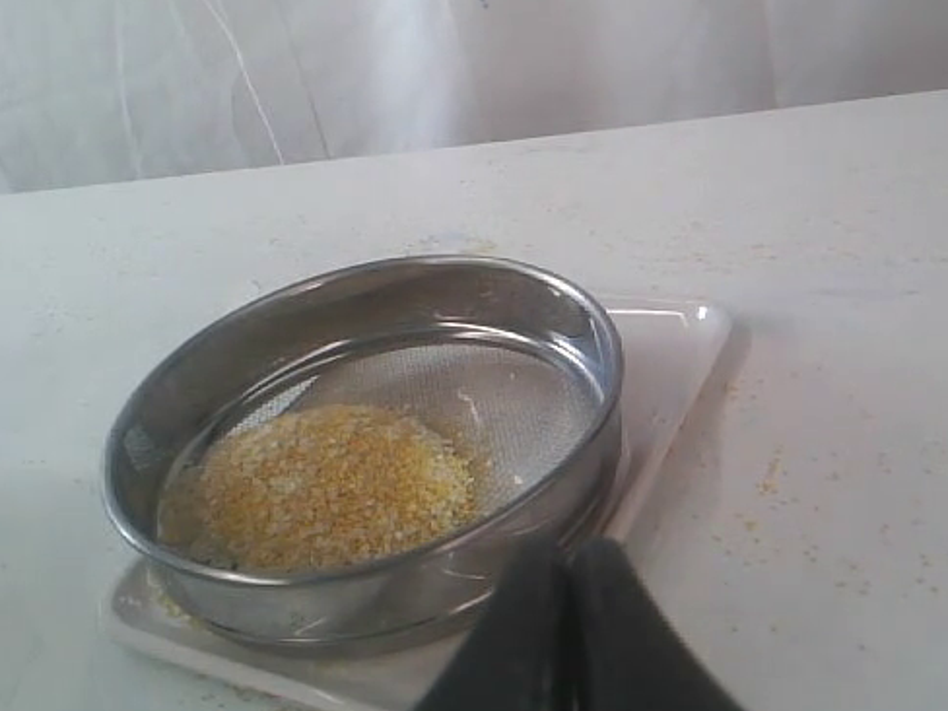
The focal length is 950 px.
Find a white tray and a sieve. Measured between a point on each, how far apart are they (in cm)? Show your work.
White tray: pixel (673, 338), depth ≈ 46.5 cm
Sieve: pixel (496, 350), depth ≈ 46.9 cm
Offset in the image plane ≈ 8.6 cm
Depth offset = 46.9 - 46.5 = 0.4 cm
Straight-line distance = sqrt(offset in the image plane^2 + depth offset^2) = sqrt(8.6^2 + 0.4^2) = 8.6 cm
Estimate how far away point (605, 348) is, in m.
0.383
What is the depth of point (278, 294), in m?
0.454
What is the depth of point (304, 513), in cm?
36.8
